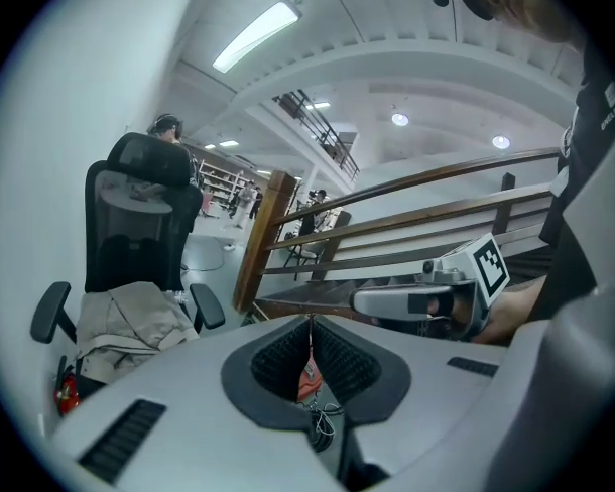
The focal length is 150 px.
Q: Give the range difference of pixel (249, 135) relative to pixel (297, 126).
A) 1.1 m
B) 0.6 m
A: B
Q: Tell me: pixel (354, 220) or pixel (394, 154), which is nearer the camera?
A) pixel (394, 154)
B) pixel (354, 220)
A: B
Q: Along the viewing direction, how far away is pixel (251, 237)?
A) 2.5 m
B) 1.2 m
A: B
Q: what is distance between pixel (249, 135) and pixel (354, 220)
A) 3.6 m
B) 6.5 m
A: A
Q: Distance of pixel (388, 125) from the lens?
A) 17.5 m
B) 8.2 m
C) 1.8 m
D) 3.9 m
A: D
